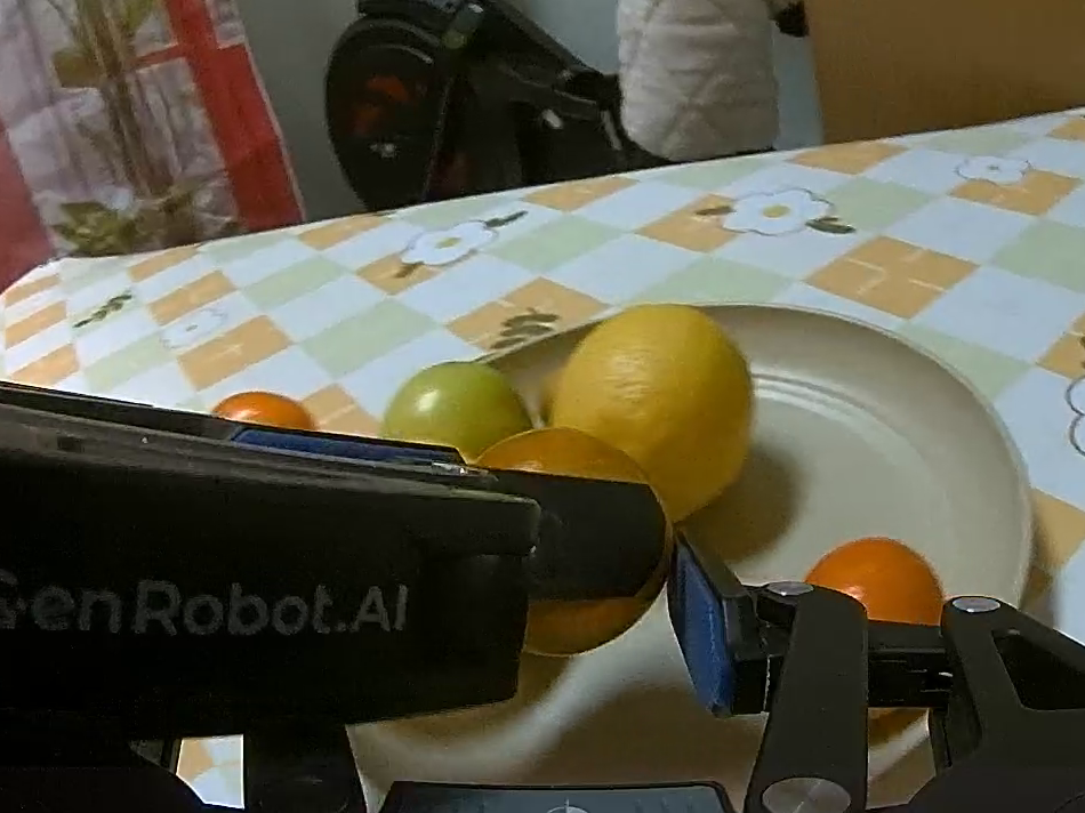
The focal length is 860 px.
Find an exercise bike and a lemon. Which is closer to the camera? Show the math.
Exercise bike: pixel (447, 90), depth ~ 124.6 cm
Lemon: pixel (656, 379), depth ~ 20.8 cm
Depths: 20.8 < 124.6
Answer: lemon
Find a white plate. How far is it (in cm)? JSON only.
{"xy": [871, 441], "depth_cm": 23.8}
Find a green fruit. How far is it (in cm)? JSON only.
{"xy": [459, 405], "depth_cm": 24.0}
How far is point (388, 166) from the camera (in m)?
1.45
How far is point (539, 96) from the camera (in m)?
0.97
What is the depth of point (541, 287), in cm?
39.6
